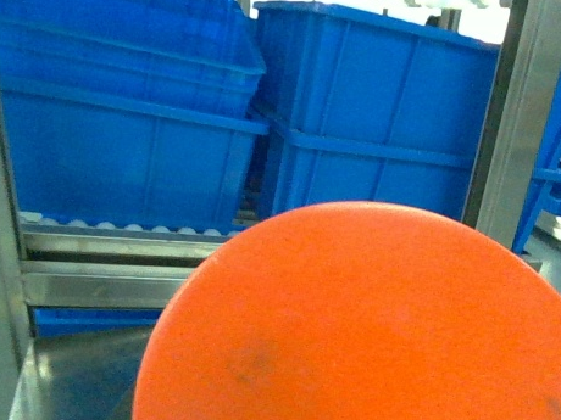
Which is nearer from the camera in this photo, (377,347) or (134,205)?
(377,347)

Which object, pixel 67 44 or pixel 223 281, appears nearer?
pixel 223 281

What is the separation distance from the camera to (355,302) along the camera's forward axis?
0.219ft

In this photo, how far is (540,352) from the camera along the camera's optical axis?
2.55 inches

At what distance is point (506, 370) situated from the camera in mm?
63

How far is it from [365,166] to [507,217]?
0.702ft

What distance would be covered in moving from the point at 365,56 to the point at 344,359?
0.618 m

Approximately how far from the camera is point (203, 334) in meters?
0.068

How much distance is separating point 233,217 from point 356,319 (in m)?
0.675

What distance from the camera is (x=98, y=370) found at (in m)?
0.531

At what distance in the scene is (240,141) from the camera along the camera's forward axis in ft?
2.263

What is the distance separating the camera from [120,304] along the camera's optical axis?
0.591m

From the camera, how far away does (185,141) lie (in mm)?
673

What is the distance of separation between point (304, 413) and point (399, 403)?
0.039ft

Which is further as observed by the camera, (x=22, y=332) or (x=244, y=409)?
(x=22, y=332)

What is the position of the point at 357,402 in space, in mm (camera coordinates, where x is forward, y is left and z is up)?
(61, -10, -24)

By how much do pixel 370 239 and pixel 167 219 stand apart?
0.657 meters

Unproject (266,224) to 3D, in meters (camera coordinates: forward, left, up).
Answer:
(0.079, 0.002, -0.002)

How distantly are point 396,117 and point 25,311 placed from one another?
0.528m

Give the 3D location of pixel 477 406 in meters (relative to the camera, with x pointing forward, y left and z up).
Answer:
(0.061, -0.024, -0.024)

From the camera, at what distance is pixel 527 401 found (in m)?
0.061
